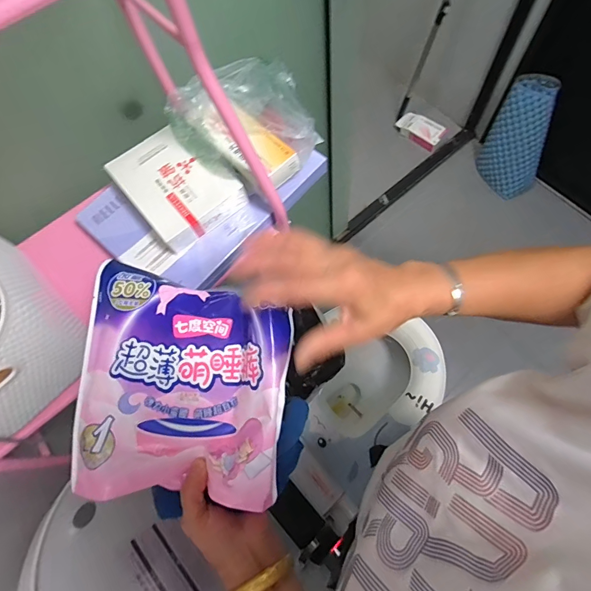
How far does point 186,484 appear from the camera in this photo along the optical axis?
1.202 feet

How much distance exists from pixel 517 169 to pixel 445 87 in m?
0.47

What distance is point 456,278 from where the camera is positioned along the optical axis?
32.6 cm

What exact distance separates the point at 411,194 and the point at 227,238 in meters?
1.58

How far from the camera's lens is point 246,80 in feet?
1.76

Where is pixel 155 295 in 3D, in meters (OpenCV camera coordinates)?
(-0.145, -0.001, 0.399)

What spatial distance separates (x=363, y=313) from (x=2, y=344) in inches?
12.52

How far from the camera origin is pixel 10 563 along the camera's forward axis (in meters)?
0.45

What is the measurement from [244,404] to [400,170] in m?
1.64

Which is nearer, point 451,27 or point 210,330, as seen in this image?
point 210,330

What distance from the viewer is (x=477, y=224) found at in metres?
1.71

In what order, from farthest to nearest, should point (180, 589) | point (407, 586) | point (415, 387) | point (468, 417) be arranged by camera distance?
1. point (415, 387)
2. point (180, 589)
3. point (468, 417)
4. point (407, 586)

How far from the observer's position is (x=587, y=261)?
0.30m

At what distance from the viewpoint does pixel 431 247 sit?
1.95m

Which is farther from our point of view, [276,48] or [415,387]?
[415,387]

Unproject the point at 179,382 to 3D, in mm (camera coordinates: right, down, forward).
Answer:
(-113, 84, 378)

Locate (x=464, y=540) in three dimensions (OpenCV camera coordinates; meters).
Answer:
(0.105, 0.151, 0.235)

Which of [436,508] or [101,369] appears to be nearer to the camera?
[436,508]

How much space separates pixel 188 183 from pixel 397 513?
42.3cm

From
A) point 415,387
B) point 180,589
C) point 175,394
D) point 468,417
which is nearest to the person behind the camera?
point 468,417

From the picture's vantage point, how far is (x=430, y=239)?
6.335 feet

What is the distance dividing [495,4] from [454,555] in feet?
5.15

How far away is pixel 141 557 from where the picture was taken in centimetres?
51.5
